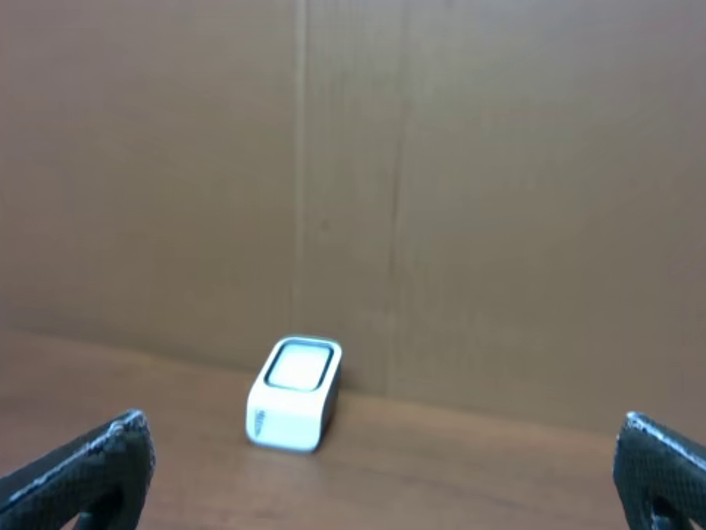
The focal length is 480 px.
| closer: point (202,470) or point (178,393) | point (202,470) |
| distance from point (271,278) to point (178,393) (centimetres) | 20.3 |
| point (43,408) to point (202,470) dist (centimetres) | 26.5 |
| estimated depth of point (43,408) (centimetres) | 63.1 |
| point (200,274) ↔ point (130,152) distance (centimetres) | 21.4 |
